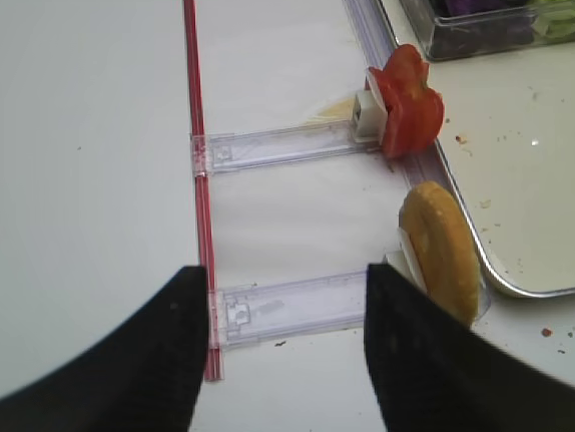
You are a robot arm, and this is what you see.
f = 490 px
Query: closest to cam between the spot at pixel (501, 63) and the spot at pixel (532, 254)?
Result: When the spot at pixel (501, 63) and the spot at pixel (532, 254) are compared by distance to the camera, the closer is the spot at pixel (532, 254).
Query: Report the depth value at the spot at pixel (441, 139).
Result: The estimated depth of the spot at pixel (441, 139) from the camera is 401 millimetres.
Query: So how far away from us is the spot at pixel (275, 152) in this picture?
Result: The distance between the lens and the spot at pixel (275, 152) is 402 millimetres.
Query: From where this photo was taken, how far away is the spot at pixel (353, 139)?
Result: The spot at pixel (353, 139) has a depth from the camera of 404 millimetres.
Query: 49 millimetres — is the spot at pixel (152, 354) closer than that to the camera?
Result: No.
